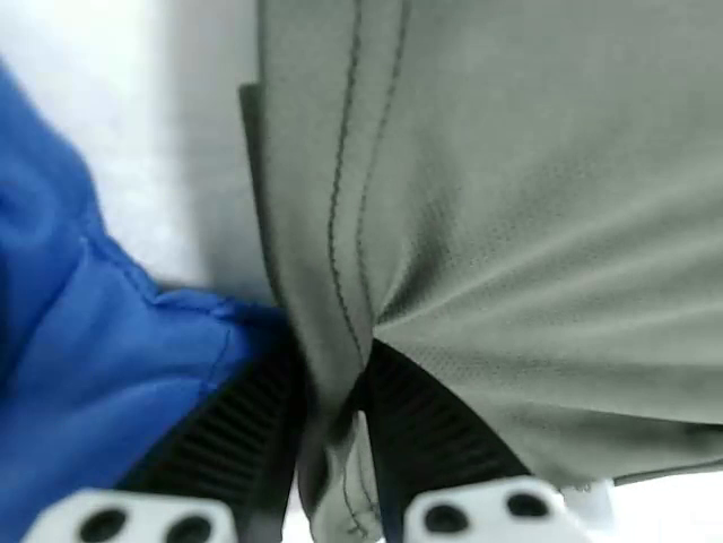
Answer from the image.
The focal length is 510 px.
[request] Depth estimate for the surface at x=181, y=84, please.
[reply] 83 mm
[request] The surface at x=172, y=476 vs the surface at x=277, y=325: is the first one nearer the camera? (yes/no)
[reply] Yes
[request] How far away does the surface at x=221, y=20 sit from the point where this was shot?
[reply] 79 mm
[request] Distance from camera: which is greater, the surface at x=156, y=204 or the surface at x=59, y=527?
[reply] The surface at x=156, y=204
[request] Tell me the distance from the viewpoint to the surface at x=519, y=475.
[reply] 82 mm
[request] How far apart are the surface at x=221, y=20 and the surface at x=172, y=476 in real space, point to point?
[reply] 72 mm
